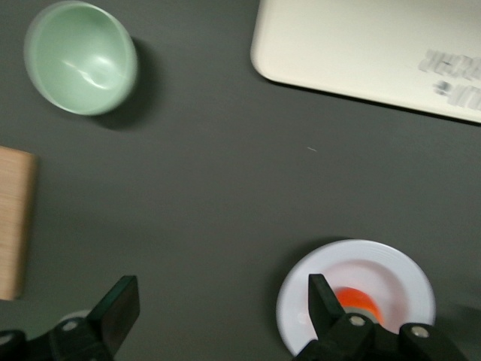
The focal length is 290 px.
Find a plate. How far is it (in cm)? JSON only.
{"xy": [371, 267], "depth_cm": 42.5}
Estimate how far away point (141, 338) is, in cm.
47.6
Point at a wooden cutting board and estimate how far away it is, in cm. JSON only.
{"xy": [17, 165], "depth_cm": 43.2}
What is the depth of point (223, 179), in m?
0.436
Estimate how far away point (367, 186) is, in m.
0.429
